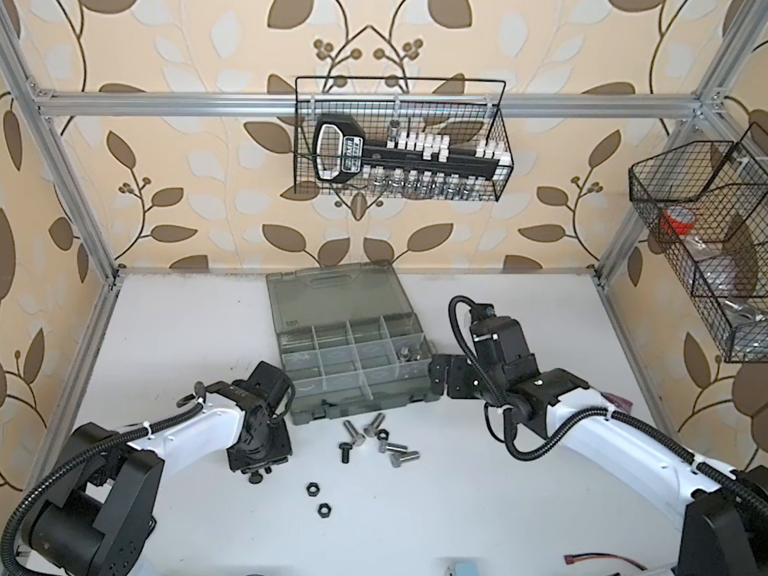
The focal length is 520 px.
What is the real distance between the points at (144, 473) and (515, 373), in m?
0.462
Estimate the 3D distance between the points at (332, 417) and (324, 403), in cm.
3.1
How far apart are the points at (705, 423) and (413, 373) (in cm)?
55.0
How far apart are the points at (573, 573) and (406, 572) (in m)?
0.262
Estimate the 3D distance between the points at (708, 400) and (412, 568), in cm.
62.2
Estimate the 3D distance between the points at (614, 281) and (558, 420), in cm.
80.5
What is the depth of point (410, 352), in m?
1.060
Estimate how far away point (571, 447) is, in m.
0.584
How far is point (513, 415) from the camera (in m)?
0.627
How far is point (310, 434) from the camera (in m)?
0.973
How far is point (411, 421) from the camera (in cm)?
98.1
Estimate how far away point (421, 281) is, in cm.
120.9
